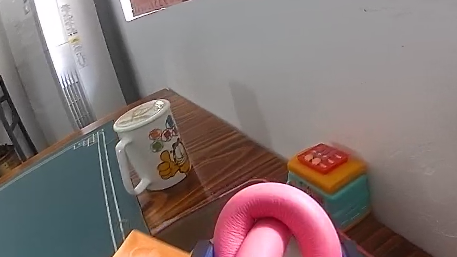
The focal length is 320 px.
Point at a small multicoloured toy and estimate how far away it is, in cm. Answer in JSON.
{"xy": [323, 169], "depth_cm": 27.5}
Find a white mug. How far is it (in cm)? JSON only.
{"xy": [150, 146], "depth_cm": 38.2}
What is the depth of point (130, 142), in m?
0.372
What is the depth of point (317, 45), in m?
0.257
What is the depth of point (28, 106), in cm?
136.4
